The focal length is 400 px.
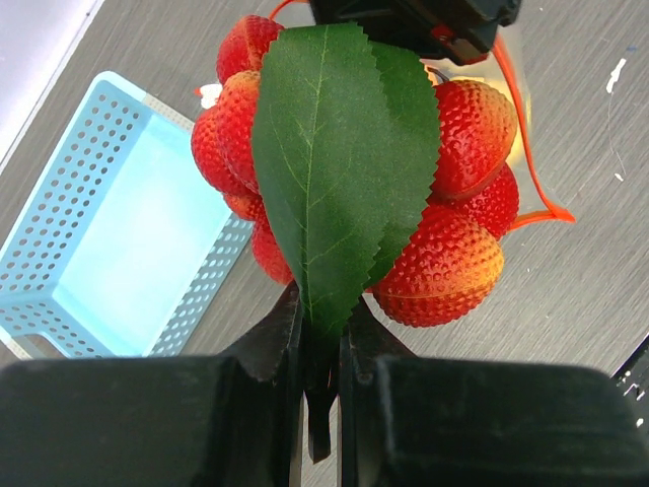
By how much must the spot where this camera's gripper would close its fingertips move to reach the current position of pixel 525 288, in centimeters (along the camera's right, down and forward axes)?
(18.7, 2.3, 21.4)

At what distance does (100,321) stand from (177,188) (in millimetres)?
187

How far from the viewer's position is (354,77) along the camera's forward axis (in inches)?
3.48

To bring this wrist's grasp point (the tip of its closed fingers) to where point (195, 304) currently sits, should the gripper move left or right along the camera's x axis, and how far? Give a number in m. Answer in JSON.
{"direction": "left", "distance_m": 0.128}

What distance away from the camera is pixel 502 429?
0.031 metres

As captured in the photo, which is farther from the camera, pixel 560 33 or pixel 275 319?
pixel 560 33

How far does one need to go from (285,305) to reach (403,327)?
0.959 feet

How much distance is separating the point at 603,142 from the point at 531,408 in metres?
0.411

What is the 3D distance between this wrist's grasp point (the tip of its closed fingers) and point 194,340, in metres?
0.341

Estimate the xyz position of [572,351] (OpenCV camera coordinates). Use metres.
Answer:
(0.220, 0.095, 0.350)

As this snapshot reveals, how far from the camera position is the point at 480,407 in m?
0.032

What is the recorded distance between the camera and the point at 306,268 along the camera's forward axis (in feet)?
0.308

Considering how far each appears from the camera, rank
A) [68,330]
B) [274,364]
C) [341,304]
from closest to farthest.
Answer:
[274,364]
[341,304]
[68,330]

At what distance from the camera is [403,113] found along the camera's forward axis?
3.54 inches

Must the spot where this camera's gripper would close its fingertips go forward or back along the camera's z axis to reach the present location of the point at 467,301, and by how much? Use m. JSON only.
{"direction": "back", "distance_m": 0.044}

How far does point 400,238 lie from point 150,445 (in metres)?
0.070

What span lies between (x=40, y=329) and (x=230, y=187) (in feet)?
1.402

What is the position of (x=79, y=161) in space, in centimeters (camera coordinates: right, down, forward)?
(-26.7, -9.1, 42.9)

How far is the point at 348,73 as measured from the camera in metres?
0.088

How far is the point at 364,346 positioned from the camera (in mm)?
86

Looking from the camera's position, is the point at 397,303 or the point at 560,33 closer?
the point at 397,303

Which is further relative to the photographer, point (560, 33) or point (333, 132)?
point (560, 33)

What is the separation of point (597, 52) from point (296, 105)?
1.308 ft

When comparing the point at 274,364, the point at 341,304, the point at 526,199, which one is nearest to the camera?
the point at 274,364

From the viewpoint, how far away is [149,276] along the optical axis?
0.462 m

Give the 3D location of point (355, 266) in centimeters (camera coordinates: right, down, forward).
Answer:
(0.7, 0.5, 9.2)

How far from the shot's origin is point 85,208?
0.467 meters
